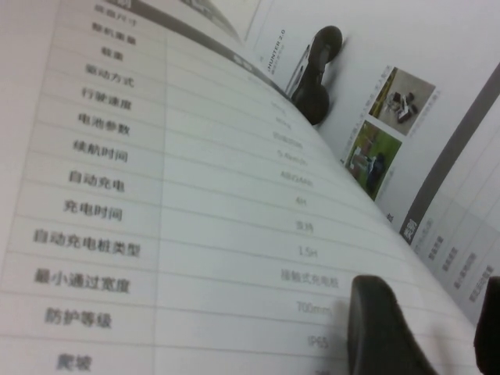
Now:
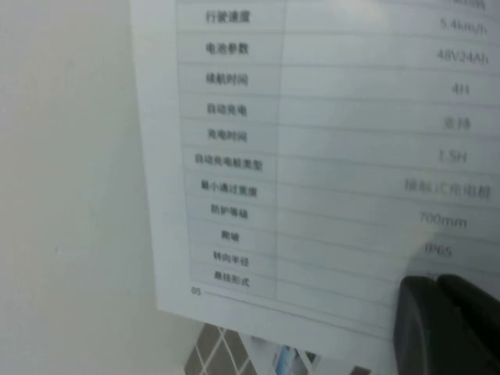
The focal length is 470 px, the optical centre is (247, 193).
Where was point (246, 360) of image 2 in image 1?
out of view
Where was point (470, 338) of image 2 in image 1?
on the gripper
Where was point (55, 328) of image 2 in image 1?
out of view
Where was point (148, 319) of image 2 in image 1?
out of view
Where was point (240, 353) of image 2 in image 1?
out of view
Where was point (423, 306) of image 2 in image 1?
on the gripper
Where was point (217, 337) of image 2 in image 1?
out of view
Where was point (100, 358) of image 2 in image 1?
out of view
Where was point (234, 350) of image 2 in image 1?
out of view
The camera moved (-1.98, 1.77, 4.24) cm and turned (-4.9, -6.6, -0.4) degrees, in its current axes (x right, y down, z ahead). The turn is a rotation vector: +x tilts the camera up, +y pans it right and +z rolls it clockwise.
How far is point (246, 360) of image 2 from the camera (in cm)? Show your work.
In image 1: out of view, so can't triangulate
Estimated depth ≈ 41.6 cm
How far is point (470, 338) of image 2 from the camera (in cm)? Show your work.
In image 1: it moves with the camera, so can't triangulate
Estimated depth ≈ 8.2 cm
